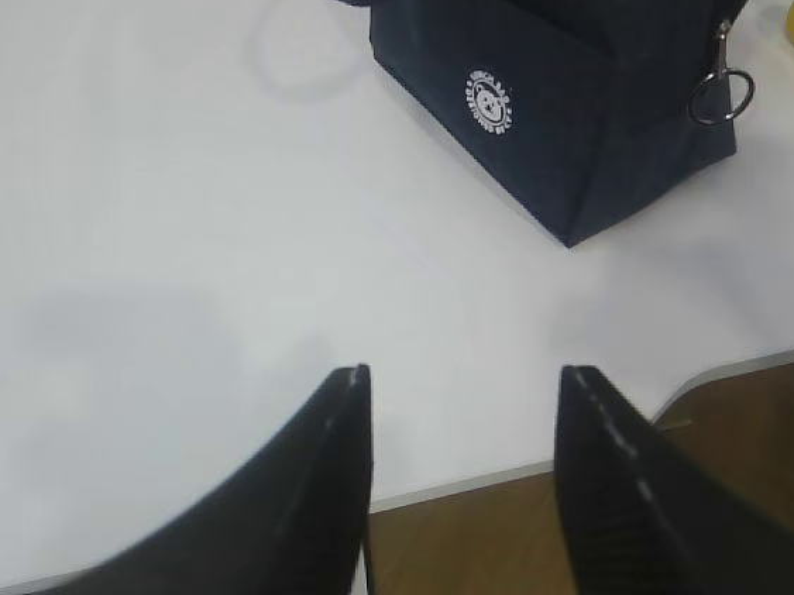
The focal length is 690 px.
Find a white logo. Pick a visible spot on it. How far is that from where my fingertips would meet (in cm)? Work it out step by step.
Where the fingertips would meet: at (464, 416), depth: about 12.0 cm
White logo: at (487, 97), depth: about 37.1 cm
Ahead = object depth - fingertip depth = 37.1 - 12.0 = 25.1 cm
Right of the fingertips: about 1.7 cm
Down from the fingertips: about -10.4 cm
Distance = sqrt(ahead^2 + right^2 + down^2) = sqrt(25.1^2 + 1.7^2 + (-10.4)^2) = 27.2 cm
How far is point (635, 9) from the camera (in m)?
0.281
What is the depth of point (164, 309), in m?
0.399
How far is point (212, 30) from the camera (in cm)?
55.0
